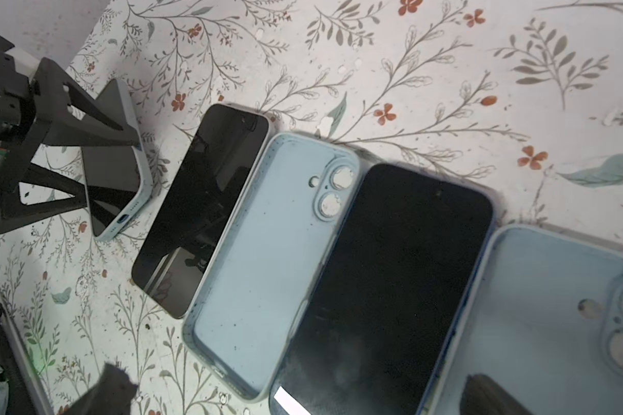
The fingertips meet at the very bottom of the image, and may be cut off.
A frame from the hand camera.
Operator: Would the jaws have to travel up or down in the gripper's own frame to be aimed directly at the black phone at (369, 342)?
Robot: down
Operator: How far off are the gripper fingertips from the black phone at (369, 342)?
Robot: 9.0 cm
